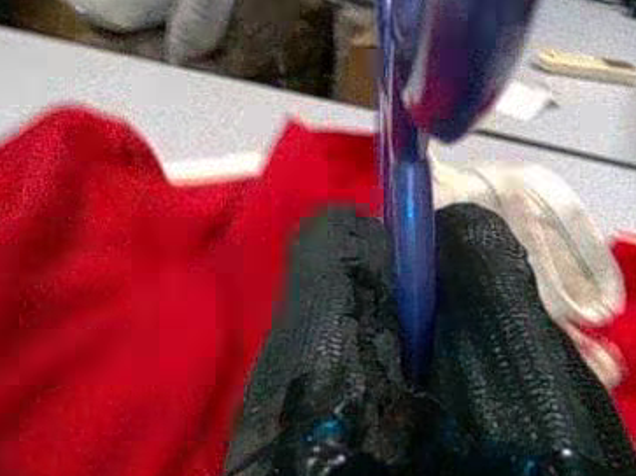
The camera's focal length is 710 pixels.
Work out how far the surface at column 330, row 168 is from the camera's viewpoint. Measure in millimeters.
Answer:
It's 305mm away.
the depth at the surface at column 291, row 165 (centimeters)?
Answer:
29.1cm, roughly.
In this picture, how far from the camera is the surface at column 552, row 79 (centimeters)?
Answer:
Close to 83.8cm.
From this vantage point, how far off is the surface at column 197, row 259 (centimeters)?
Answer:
Around 29.4cm.
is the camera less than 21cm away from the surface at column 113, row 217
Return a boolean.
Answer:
False
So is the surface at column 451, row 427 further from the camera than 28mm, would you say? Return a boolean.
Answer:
True
